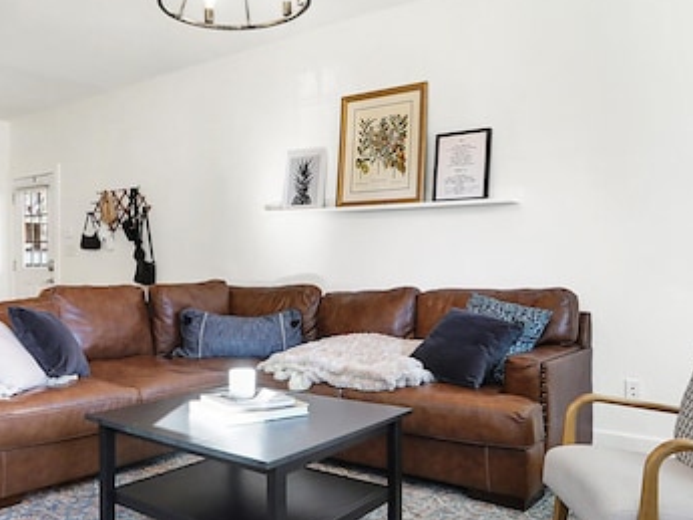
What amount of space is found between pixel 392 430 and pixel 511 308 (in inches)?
48.8

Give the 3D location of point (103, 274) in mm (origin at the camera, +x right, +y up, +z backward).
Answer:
(-2489, -143, -6268)

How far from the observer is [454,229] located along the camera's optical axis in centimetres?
425

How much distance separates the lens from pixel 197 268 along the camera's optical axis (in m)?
5.52

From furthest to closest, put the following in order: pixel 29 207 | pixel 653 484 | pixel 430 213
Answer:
pixel 29 207 > pixel 430 213 > pixel 653 484

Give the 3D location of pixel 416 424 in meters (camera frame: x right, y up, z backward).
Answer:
(0.31, -0.77, -3.10)

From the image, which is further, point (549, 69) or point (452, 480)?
point (549, 69)

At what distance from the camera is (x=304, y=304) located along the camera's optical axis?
4.32 meters

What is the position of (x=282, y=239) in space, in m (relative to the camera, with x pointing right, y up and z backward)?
(-0.52, 0.16, -5.02)

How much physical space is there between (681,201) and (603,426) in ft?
4.21

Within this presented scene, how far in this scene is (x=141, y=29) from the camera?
4582 millimetres

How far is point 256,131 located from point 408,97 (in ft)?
4.48

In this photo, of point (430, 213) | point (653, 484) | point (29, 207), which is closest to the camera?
point (653, 484)

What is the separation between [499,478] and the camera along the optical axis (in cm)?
293

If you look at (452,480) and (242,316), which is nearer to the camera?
(452,480)

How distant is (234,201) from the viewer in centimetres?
525

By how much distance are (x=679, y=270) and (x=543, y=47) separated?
4.77ft

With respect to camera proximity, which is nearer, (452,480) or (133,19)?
(452,480)

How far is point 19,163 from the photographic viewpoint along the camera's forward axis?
23.4 feet

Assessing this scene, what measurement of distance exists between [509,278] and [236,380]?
2.10 meters

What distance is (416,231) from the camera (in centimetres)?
439

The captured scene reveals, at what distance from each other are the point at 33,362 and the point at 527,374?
233 cm

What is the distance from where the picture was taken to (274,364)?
3.65 m
